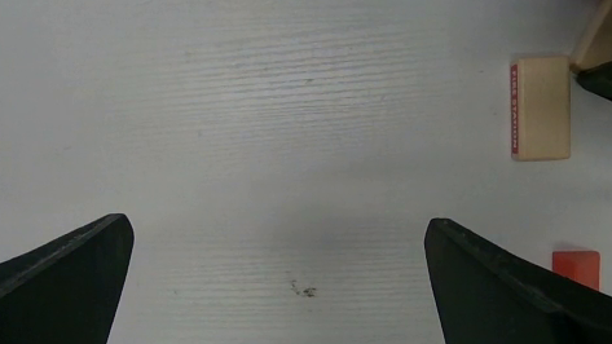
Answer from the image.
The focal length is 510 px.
Prompt: Do you know how wide the tan block at pixel (541, 78) is?
Response: 3.2 cm

Prompt: What's the depth to the tan block at pixel (541, 78)?
Response: 28.9 cm

Prompt: Sanity check: how long is the tan block at pixel (541, 78) really?
Response: 5.9 cm

